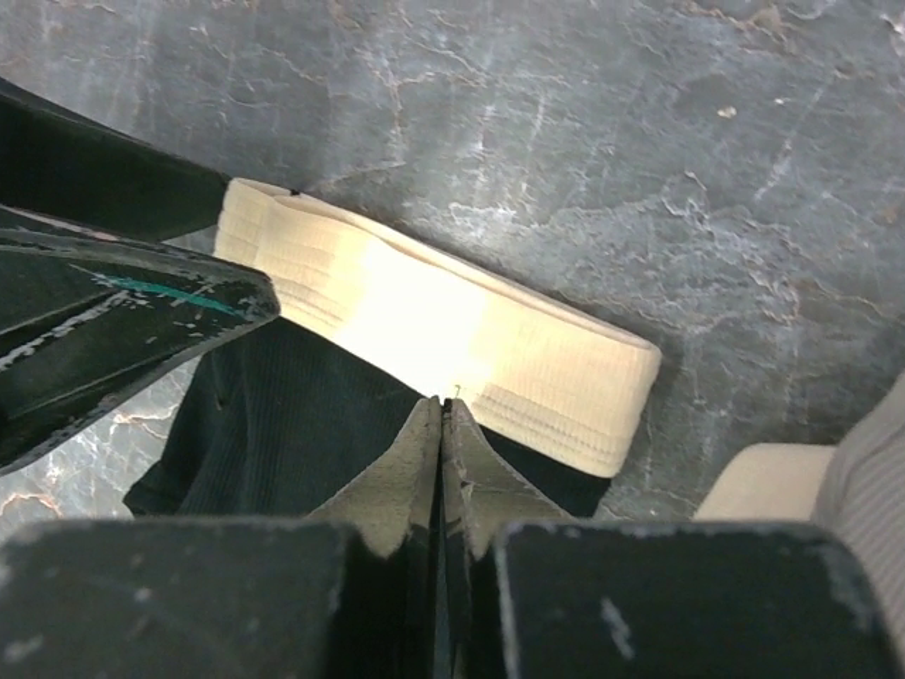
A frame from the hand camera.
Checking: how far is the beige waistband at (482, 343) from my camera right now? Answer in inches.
It's 6.5 inches away.

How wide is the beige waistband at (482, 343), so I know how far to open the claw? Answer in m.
About 0.038 meters.

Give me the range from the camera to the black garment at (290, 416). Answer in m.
It's about 0.198 meters away.

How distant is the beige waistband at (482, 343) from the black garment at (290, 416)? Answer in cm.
Roughly 7.3 centimeters in a straight line.

